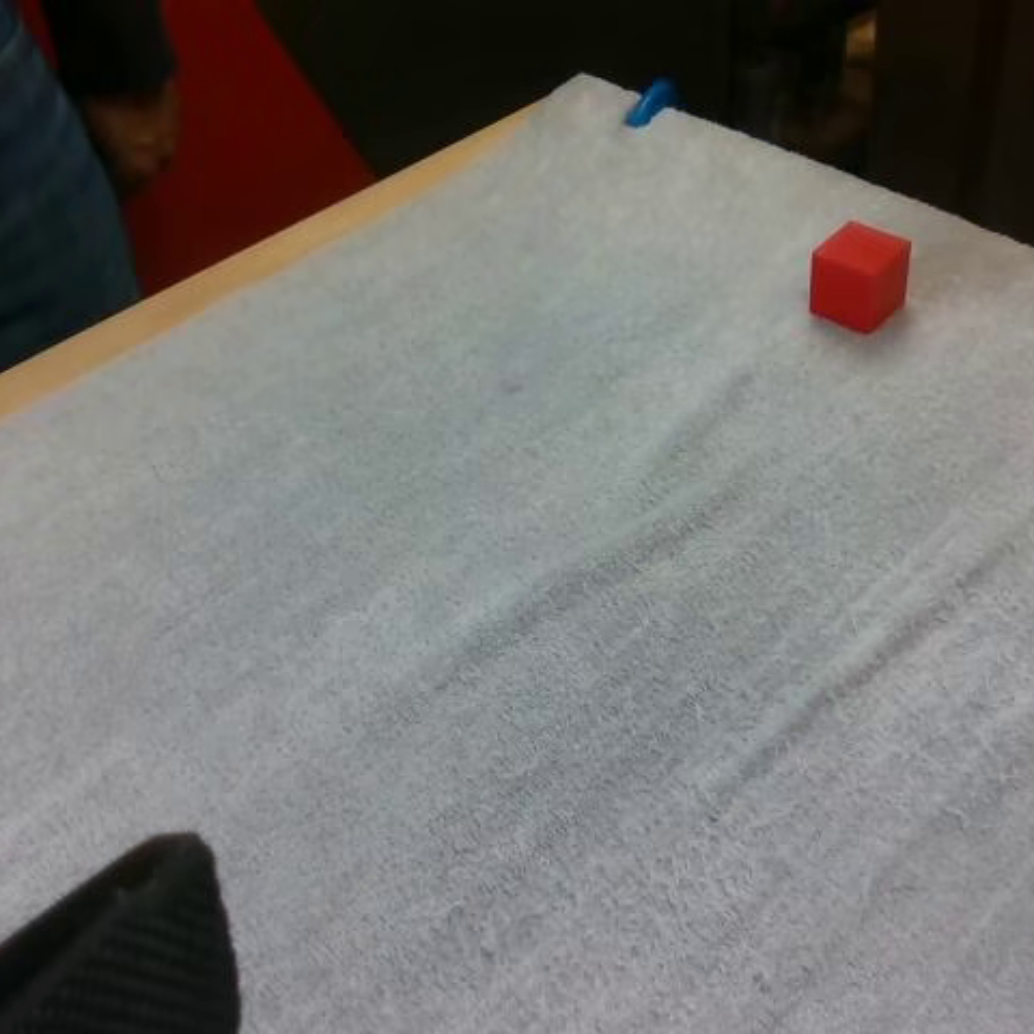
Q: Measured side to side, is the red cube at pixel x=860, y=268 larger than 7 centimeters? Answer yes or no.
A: no
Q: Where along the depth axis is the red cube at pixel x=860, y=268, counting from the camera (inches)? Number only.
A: 22.0
